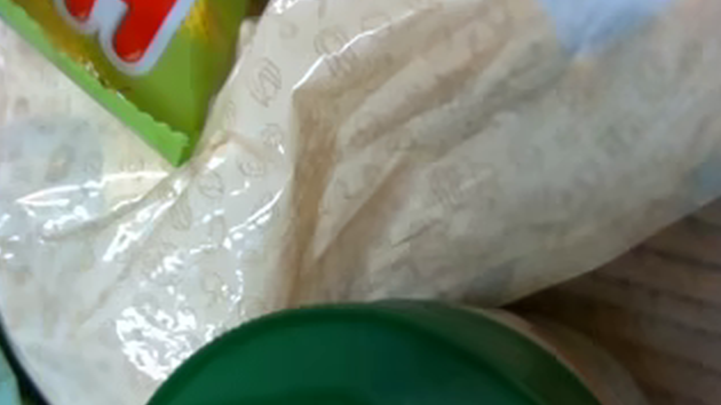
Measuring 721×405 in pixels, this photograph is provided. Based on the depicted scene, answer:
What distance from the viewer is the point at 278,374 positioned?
0.081 meters

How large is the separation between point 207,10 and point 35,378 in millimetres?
84

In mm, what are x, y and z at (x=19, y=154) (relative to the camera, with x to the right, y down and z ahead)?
(-71, -10, 160)

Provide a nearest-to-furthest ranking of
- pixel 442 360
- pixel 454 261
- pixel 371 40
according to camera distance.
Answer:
pixel 442 360 < pixel 371 40 < pixel 454 261

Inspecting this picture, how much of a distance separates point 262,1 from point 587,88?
0.217ft

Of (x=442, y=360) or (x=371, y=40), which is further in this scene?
(x=371, y=40)

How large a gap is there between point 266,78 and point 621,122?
6.1cm

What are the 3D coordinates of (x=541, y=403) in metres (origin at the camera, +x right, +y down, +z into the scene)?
(0.019, 0.021, 0.074)

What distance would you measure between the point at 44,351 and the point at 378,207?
2.91 inches

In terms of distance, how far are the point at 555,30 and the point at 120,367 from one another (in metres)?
0.100

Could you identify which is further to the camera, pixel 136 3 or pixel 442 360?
pixel 136 3

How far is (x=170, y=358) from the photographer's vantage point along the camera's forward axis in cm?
13.9

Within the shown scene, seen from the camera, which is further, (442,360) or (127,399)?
(127,399)

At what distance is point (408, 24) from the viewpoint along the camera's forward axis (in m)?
0.119

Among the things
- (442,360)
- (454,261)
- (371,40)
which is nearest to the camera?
(442,360)

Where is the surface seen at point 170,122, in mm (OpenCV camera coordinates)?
(-34, -14, 139)

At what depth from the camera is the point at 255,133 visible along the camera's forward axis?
0.122 m

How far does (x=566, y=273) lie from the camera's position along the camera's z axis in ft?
0.481

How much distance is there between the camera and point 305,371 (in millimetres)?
80

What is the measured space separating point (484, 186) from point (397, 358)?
0.066 meters

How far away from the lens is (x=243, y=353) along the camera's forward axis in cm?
8.3

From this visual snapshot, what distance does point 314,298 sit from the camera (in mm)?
136

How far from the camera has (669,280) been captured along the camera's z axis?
0.479 feet
